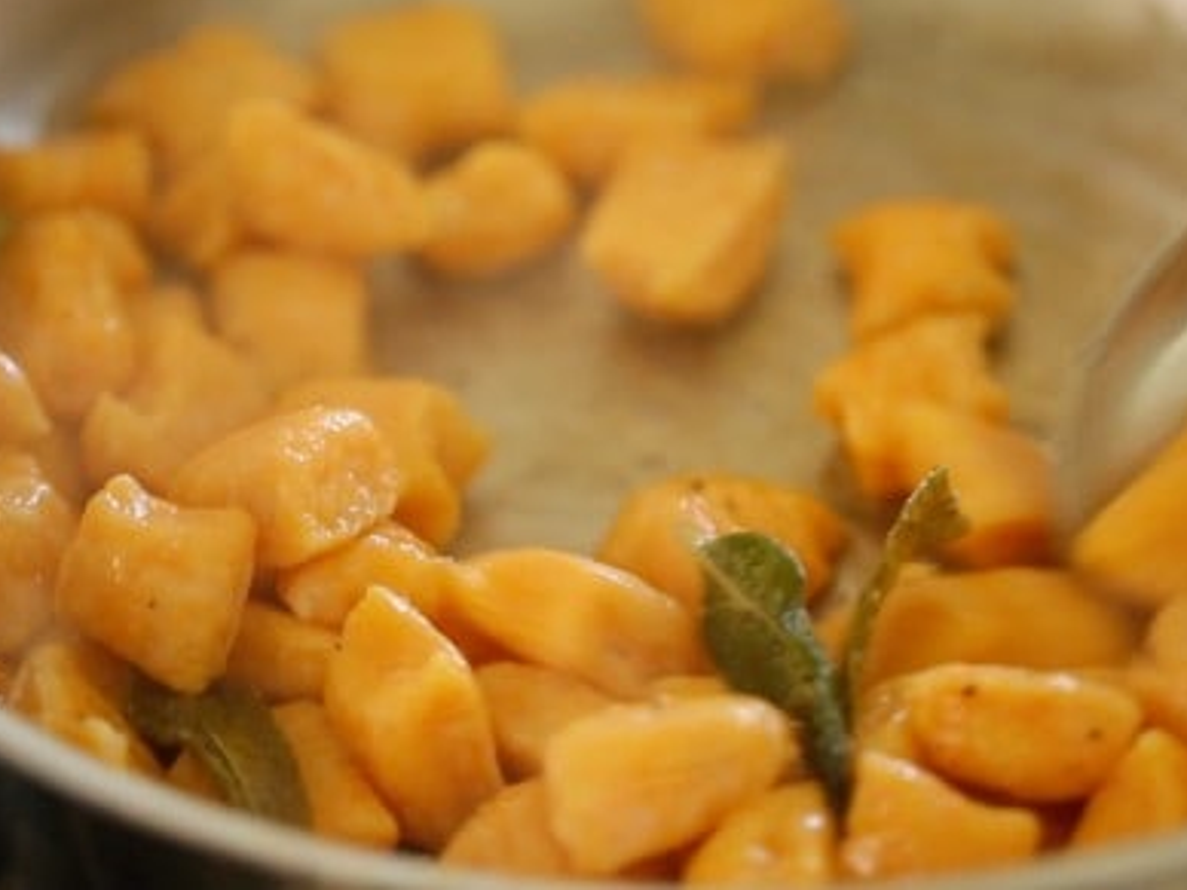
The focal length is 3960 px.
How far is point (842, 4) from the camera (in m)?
0.577
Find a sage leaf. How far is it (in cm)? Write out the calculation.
Position in the image: (775, 646)
Endpoints: (720, 536), (848, 796)
Size in the image = sqrt((848 - 720)**2 + (796 - 536)**2) = 290 px
Actual size ~ 3.2 cm
Distance from the camera = focal length * actual size / size in the image = 3960 * 3.2 / 290 = 43.7 cm
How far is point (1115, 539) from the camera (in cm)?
46.1
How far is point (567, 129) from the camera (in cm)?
54.6
